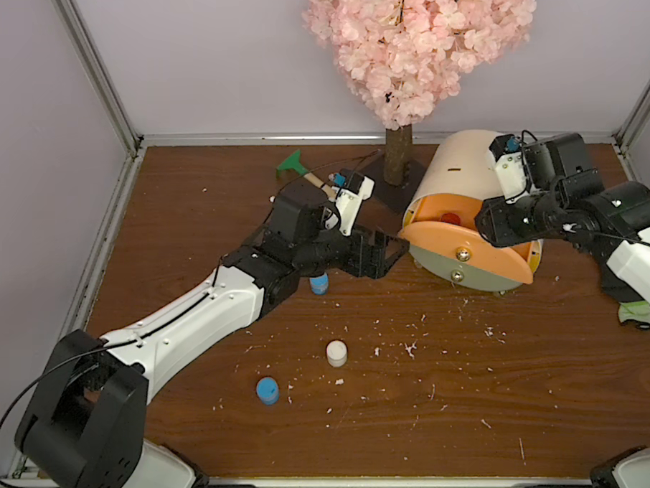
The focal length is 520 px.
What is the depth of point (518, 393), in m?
0.858
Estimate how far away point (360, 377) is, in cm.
87.9
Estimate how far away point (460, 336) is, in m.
0.926
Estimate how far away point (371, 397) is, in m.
0.855
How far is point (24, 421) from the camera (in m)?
0.454
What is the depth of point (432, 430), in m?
0.828
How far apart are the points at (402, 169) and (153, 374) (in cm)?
71.6
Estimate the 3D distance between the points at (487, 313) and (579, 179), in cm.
44.7
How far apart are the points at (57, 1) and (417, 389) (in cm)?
94.3
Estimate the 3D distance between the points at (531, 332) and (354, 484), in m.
0.396
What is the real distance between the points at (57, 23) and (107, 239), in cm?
43.8
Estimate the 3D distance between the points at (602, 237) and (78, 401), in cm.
52.6
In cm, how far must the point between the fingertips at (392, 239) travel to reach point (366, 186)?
11.4
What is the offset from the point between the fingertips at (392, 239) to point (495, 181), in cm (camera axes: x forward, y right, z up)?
-10.5, 13.2, 8.9
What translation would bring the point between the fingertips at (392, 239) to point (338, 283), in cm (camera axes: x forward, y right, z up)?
16.5, -8.6, -10.1
